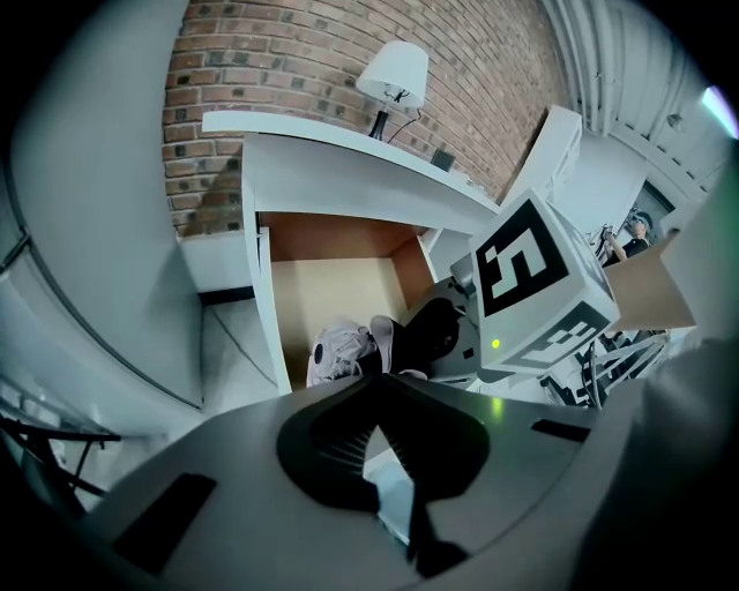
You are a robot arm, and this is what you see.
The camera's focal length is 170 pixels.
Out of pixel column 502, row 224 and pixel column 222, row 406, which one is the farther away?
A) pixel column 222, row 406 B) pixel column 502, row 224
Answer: A
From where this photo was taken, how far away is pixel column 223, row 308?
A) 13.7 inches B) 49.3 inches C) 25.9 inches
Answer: C
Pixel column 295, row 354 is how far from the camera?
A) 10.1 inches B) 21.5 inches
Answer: A
